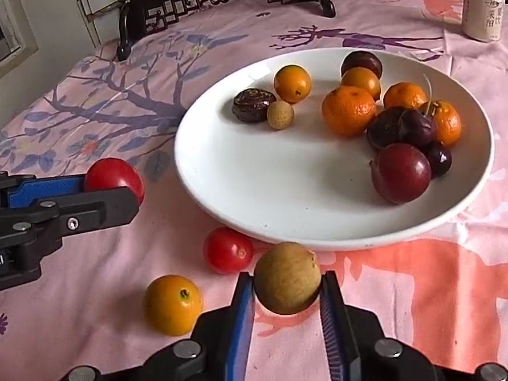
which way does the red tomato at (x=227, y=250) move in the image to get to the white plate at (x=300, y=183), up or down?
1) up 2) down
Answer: 1
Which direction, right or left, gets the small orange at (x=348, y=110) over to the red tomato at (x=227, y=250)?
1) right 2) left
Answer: 2
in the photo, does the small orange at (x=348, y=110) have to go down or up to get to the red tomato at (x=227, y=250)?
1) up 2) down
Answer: 2
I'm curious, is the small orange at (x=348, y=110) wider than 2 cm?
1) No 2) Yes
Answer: 2
